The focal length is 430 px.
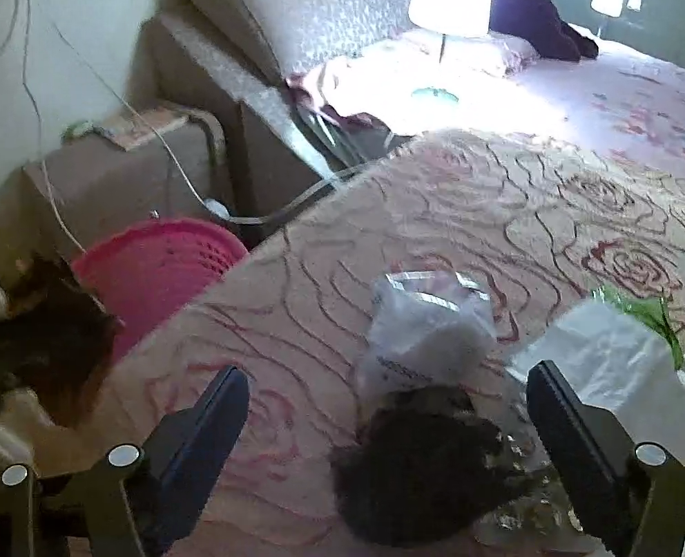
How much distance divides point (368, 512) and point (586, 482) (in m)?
0.078

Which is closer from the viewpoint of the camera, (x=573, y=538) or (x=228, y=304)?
(x=573, y=538)

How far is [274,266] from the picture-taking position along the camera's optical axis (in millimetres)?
252

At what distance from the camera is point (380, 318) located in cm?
17.0

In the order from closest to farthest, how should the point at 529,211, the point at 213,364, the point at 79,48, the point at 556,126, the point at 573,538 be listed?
the point at 573,538 < the point at 213,364 < the point at 529,211 < the point at 556,126 < the point at 79,48

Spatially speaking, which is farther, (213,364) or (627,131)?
(627,131)

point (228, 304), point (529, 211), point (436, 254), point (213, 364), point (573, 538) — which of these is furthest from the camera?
point (529, 211)

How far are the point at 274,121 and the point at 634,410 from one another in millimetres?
917

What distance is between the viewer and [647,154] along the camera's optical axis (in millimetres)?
682

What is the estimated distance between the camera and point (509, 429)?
0.173 m

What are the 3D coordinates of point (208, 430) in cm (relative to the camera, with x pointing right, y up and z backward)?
(-3.1, -3.4, -8.9)

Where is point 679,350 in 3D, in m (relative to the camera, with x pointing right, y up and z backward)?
(0.168, -0.039, -0.164)

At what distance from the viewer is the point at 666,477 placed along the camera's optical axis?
56 millimetres

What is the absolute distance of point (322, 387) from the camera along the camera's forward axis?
19.4 centimetres

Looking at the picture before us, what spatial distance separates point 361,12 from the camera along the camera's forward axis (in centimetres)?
106.1

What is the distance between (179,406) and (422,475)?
0.391ft

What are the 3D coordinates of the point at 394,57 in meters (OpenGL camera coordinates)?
(0.129, 0.590, -1.027)

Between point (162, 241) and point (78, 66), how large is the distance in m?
0.883

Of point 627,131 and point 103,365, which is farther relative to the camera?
point 627,131

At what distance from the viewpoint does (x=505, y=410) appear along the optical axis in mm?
179

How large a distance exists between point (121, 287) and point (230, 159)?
0.707m

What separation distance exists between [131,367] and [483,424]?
172mm

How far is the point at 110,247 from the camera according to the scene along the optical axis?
1.255 feet
